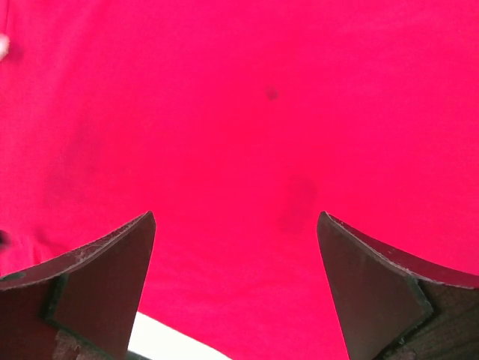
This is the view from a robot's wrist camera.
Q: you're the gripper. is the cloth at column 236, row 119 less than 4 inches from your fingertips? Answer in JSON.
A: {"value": false}
